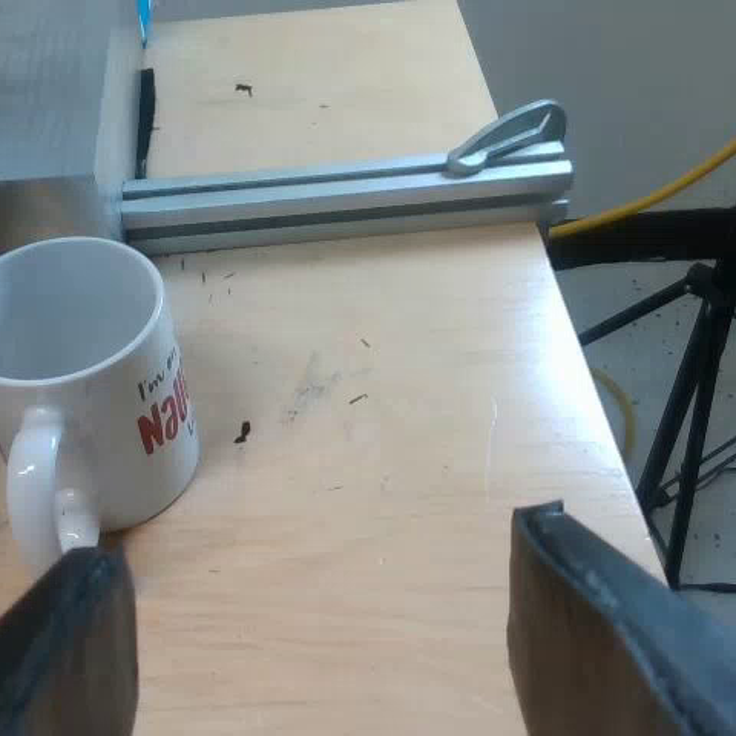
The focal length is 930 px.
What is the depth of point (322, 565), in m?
0.378
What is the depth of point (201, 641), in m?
0.359
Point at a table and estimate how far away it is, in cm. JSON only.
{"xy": [374, 460], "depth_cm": 41.3}
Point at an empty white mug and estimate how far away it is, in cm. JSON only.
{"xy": [83, 384], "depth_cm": 32.8}
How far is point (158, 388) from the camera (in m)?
0.357
